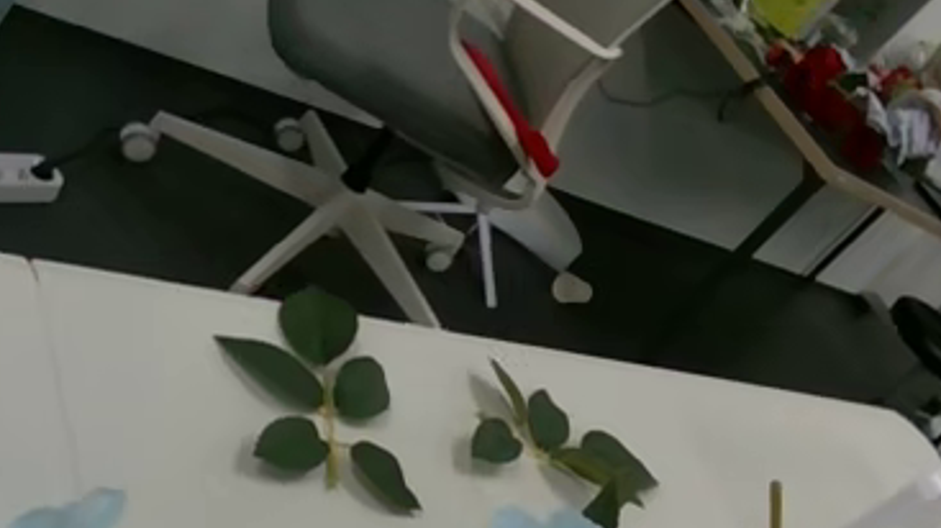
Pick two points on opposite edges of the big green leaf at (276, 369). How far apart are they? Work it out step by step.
Physical span ~ 4.9 cm
Edges: (246, 339), (315, 408)
Span in the image = sqrt((315 - 246)**2 + (408 - 339)**2) = 98 px
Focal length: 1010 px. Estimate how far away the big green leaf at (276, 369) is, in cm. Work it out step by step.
Depth = focal length * physical span / span in the image = 1010 * 4.9 / 98 = 50.5 cm
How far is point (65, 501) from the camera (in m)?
0.385
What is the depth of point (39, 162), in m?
1.568
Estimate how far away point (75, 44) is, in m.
1.889
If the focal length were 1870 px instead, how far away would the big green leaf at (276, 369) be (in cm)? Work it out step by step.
Depth = focal length * physical span / span in the image = 1870 * 4.9 / 98 = 93.5 cm
